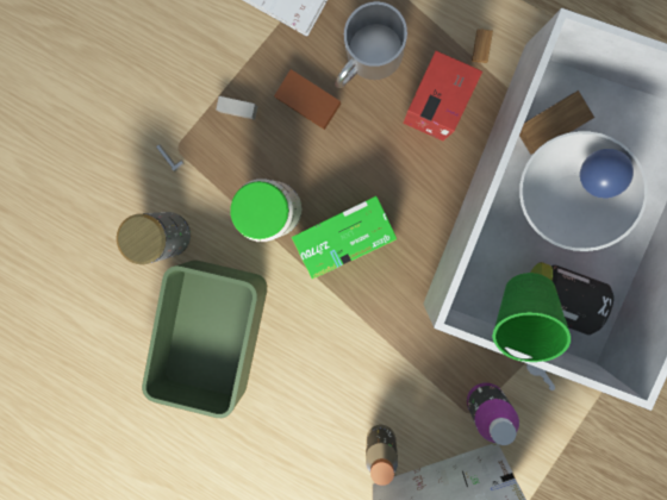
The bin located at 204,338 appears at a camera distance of 37.0 in.
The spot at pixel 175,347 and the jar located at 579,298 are 22.3 in apart.
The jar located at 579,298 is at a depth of 32.7 in.
